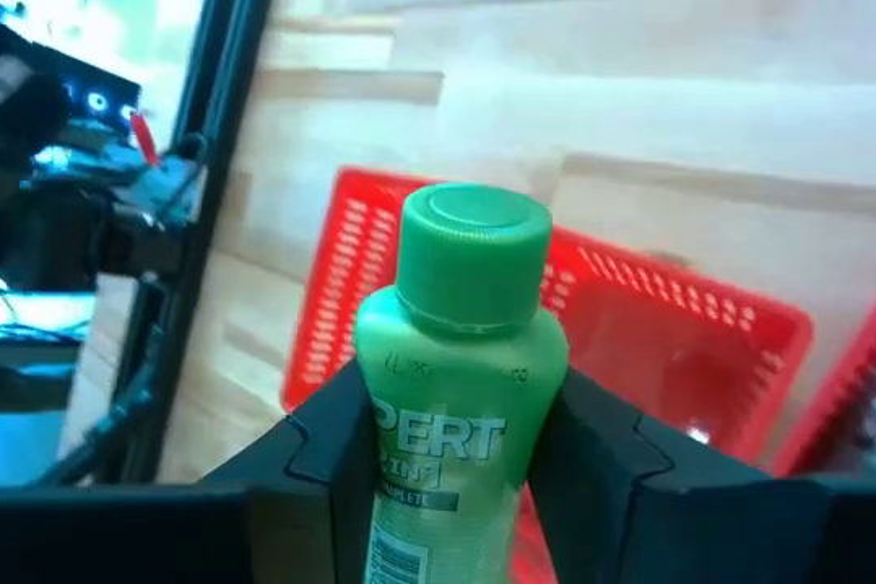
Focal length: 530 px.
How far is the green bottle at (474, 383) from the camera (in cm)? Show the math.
Actual size: about 3.0 cm
Opposite edges: (366, 383), (561, 383)
Size in pixels = 561 - 366 = 195 px
Distance from the camera = focal length * actual size / size in pixels = 530 * 3.0 / 195 = 8.2 cm
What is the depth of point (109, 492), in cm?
3.5
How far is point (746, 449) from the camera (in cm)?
20.9
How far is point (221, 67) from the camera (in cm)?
47.1
